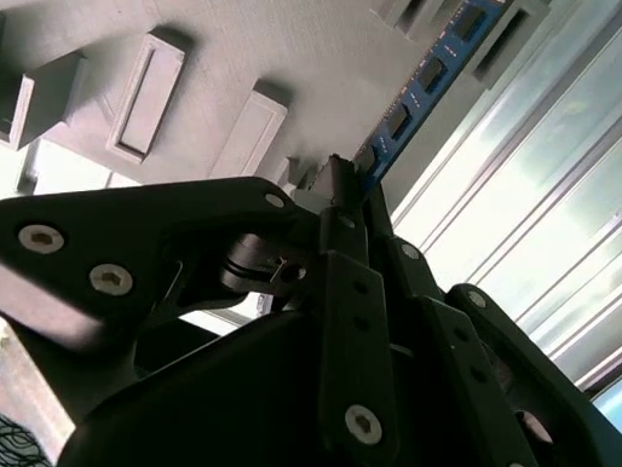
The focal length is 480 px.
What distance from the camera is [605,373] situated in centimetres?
31.0

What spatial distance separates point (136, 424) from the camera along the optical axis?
0.059m

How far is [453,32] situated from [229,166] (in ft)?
0.398

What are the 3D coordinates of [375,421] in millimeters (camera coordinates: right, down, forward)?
(9, 26, 67)

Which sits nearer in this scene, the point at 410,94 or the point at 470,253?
the point at 410,94

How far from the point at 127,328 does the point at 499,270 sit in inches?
9.47

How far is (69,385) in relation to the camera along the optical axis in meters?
0.067

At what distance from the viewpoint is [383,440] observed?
6.5 centimetres

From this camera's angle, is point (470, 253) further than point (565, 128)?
Yes

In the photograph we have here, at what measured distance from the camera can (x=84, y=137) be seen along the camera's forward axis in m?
0.227

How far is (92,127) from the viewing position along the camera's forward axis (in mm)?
224

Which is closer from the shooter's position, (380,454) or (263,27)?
(380,454)

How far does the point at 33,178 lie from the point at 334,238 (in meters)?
0.205

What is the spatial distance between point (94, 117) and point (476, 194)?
19.0cm

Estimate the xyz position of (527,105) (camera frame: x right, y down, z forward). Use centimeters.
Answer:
(10.0, -5.9, 22.0)

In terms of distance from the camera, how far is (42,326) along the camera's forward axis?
0.069 metres

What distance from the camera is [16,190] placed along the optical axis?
25.1cm

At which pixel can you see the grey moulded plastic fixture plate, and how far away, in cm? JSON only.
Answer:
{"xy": [257, 13], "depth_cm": 19.5}
